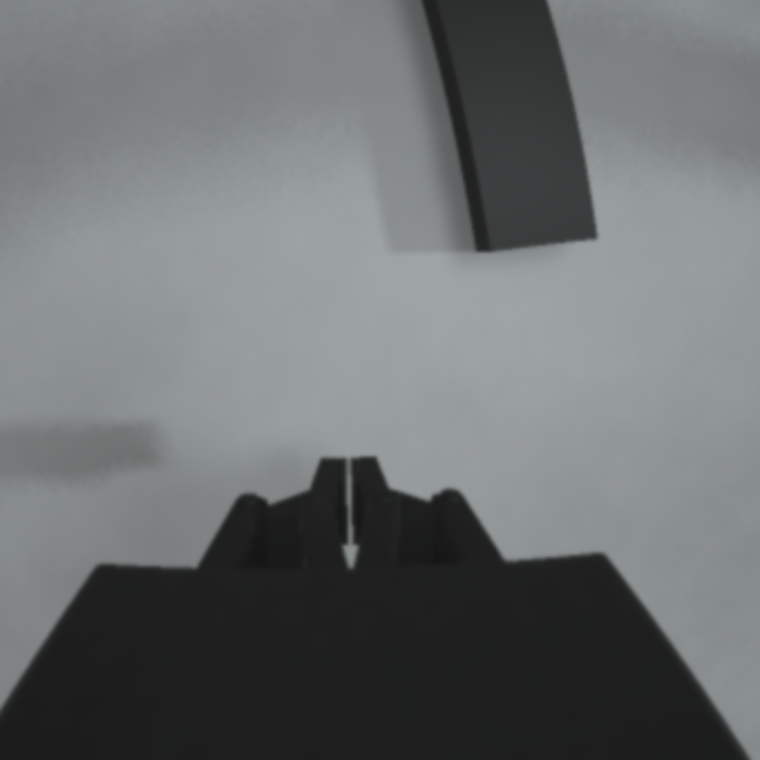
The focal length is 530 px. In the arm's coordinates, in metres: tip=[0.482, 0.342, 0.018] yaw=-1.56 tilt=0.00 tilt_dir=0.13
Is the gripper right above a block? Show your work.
Block: at (506, 97)
Going straight down, the gripper lands at: (347, 428)
Gap right in the image ≈ 0.053 m
Gap up in the image ≈ 0.117 m
Image right, in the arm's axes = (cos(yaw), sin(yaw)) = (cos(-1.56), sin(-1.56)) = (0.011, -1.000)
Image up, in the arm's axes = (-sin(yaw), cos(yaw)) = (1.000, 0.011)
Move = gap right × image right + gap up × image up = 0.053 × (0.011, -1.000) + 0.117 × (1.000, 0.011) = (0.118, -0.052) m
Target = tip + move = (0.482, 0.342) + (0.118, -0.052) = (0.600, 0.290) m
Distance to move = √(0.118² + (-0.052)²) = 0.129 m
Lined up (within 0.02 m)? 0.129 ≥ 0.02, so no
